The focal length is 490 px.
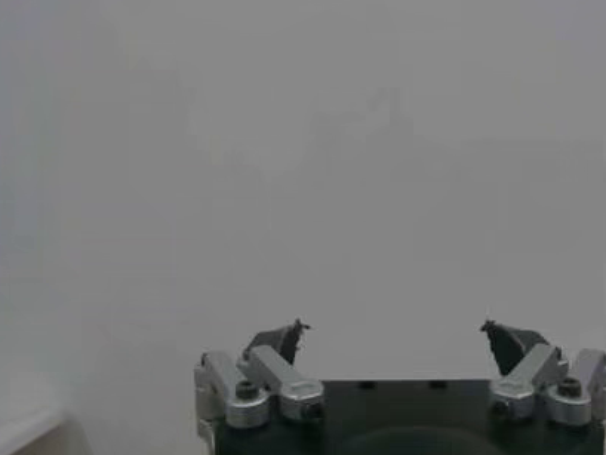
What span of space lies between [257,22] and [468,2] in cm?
27.3

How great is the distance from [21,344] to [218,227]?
0.32 m

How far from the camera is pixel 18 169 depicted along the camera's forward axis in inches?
27.62

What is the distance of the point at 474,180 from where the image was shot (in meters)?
0.61

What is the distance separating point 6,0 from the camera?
2.244 feet

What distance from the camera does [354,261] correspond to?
64.1cm

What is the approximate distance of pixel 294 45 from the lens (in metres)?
0.63

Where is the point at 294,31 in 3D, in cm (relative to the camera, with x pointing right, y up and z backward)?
(-1.0, 25.2, -63.1)

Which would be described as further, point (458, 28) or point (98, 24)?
point (98, 24)

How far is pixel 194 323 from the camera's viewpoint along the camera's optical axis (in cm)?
68.0

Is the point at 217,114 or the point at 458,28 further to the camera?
the point at 217,114

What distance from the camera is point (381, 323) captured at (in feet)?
2.10

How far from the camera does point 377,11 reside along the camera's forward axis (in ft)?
2.01

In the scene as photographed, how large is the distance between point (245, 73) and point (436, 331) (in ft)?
1.38

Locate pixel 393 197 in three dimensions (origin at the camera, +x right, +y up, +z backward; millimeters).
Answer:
(119, 39, -627)

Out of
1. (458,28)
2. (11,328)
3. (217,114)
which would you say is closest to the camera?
(458,28)

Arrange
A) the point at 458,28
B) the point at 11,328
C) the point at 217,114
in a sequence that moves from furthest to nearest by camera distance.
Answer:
the point at 11,328 → the point at 217,114 → the point at 458,28

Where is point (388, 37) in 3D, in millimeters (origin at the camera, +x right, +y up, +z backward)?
(111, 243, -612)

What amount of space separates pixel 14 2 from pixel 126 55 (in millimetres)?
163

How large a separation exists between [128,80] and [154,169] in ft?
0.40

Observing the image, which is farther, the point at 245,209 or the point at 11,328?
the point at 11,328

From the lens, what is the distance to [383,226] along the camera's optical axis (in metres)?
0.63

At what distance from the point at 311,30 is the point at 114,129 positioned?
291 millimetres
